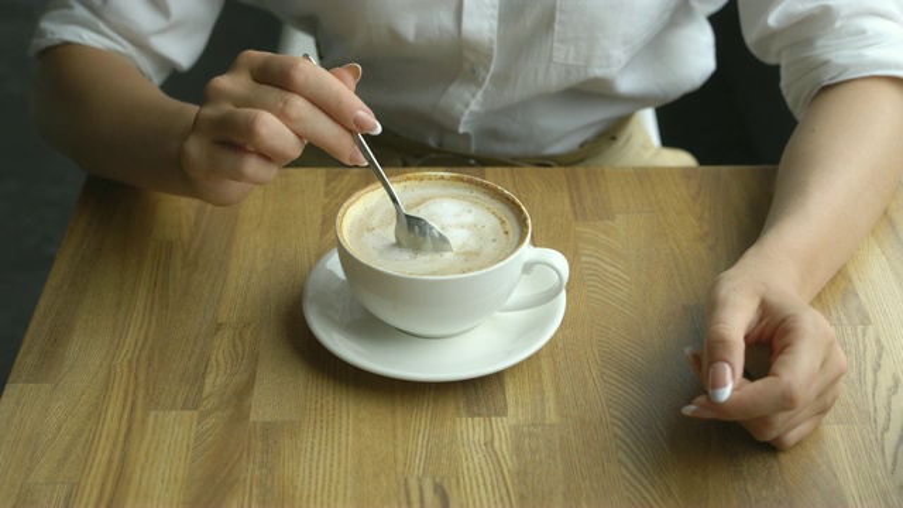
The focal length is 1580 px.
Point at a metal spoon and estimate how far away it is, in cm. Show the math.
Position in the image: (402, 219)
Endpoints: (301, 57), (432, 251)
Apparent size = sqrt((432 - 301)^2 + (251 - 57)^2) = 234 px
Real size: about 13.7 cm
Distance = focal length * real size / apparent size = 1580 * 13.7 / 234 = 92.5 cm
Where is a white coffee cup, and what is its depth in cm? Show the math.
Position in the image: (443, 274)
Endpoints: (339, 243), (567, 265)
Apparent size = sqrt((567 - 339)^2 + (265 - 243)^2) = 229 px
Real size: about 13.2 cm
Distance = focal length * real size / apparent size = 1580 * 13.2 / 229 = 91.1 cm
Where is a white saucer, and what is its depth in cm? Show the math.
Position in the image: (419, 352)
Endpoints: (309, 323), (546, 340)
Apparent size = sqrt((546 - 309)^2 + (340 - 323)^2) = 238 px
Real size: about 13.9 cm
Distance = focal length * real size / apparent size = 1580 * 13.9 / 238 = 92.3 cm
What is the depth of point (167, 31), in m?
1.165
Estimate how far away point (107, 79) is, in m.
1.091
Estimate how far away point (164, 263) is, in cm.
101.7
